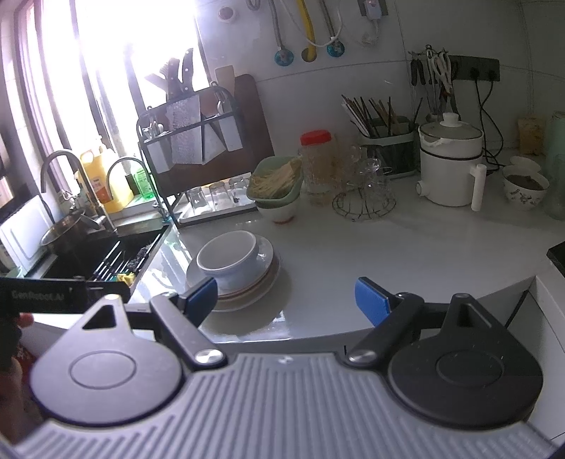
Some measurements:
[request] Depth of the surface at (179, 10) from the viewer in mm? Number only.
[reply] 618
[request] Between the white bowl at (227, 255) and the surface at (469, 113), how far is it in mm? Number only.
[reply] 912
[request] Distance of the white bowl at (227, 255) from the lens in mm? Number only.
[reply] 507
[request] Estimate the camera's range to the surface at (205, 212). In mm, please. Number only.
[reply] 786
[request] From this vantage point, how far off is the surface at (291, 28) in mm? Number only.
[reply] 609
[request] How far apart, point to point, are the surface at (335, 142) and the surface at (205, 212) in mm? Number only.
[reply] 448
